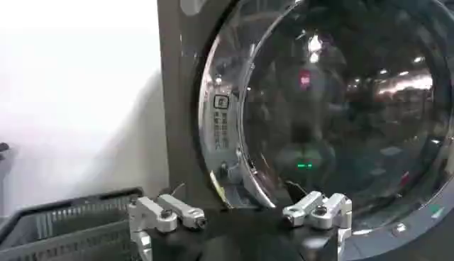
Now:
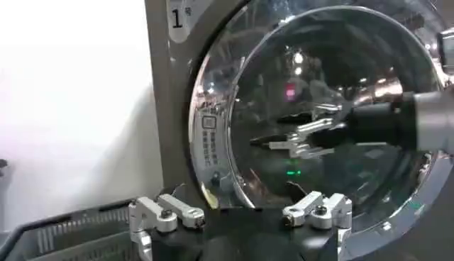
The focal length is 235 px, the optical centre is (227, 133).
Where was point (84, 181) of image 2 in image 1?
[86, 168]
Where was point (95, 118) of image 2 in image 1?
[99, 104]
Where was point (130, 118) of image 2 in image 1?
[135, 106]
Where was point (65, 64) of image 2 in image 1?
[70, 47]
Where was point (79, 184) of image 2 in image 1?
[81, 171]
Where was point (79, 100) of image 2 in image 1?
[83, 85]
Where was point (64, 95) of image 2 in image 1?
[68, 79]
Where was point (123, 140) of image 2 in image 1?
[127, 128]
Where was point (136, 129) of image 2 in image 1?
[140, 117]
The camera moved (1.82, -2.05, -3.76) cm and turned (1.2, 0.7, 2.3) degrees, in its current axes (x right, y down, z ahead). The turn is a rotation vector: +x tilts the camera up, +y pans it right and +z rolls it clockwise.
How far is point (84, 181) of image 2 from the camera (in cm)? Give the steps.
In image 1: (86, 168)
Lens distortion: small
With the camera's turn undone = (86, 168) rotated by (-1.2, -0.7, -2.3) degrees = (83, 179)
Shift in y = 179 − 181 = -2 px, too small to triangulate
Depth ≈ 144.7 cm
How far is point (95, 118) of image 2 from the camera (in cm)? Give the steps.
In image 1: (99, 104)
Lens distortion: small
With the camera's turn undone = (99, 104) rotated by (-1.2, -0.7, -2.3) degrees = (95, 114)
Shift in y = 114 − 118 = -4 px, too small to triangulate
Depth ≈ 140.1 cm
